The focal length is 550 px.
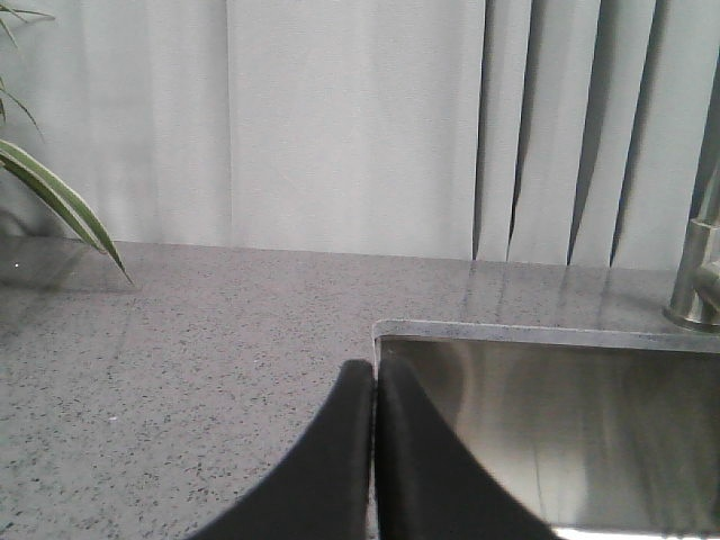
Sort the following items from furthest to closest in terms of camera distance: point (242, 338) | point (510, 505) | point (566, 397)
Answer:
point (566, 397) → point (242, 338) → point (510, 505)

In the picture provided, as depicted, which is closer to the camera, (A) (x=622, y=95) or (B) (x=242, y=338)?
(B) (x=242, y=338)

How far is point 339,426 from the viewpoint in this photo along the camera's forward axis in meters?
0.087

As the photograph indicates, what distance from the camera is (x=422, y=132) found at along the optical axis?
23.72 inches

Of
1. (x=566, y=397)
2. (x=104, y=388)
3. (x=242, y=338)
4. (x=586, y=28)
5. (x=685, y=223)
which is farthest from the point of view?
(x=685, y=223)

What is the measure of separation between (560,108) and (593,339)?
0.249 meters

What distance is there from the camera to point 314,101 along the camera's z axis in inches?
23.32

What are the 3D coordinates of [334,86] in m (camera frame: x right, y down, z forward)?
(-0.013, -0.167, 0.589)

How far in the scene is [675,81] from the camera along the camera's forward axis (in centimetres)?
57.5

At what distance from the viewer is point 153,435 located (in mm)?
312

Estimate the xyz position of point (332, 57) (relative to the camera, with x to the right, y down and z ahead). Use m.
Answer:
(-0.015, -0.194, 0.580)

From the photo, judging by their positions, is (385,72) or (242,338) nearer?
(242,338)

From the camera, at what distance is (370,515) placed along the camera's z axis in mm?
262

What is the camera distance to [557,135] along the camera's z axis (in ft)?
1.953

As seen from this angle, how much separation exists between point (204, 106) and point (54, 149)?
18.0 cm

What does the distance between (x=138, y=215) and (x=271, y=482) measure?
61.4 centimetres

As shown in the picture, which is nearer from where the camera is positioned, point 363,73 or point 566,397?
point 566,397

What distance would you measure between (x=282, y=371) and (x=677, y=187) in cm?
48.7

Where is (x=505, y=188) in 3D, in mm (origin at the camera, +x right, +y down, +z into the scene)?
(176, -62, 618)

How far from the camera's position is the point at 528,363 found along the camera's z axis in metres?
0.477

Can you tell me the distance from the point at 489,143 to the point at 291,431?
40.3 cm

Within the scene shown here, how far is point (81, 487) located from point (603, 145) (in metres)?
0.563

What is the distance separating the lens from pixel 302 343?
0.426 m
